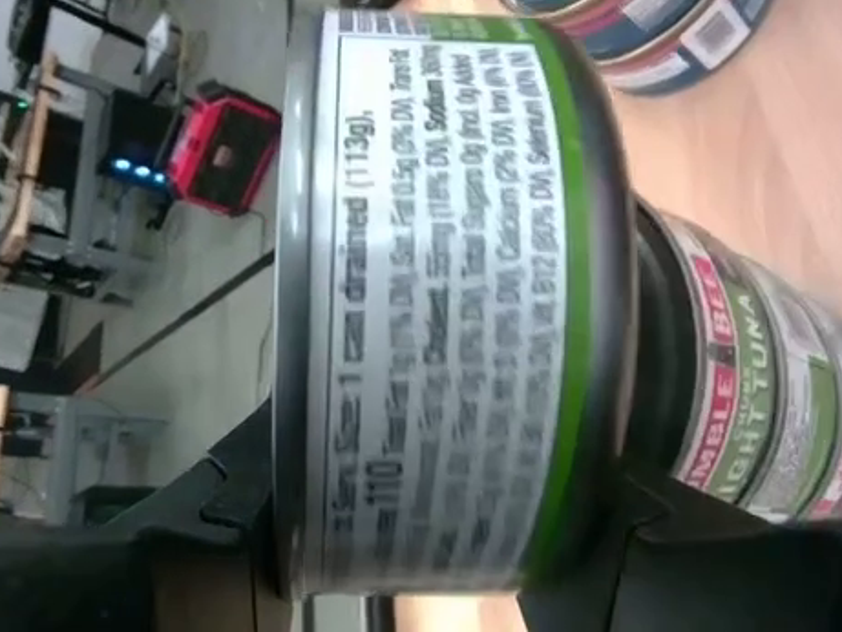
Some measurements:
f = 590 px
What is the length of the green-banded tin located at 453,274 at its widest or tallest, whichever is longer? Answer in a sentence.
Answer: That's around 7.1 centimeters.
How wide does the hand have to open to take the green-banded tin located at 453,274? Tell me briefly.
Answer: Something like 3.6 centimeters.
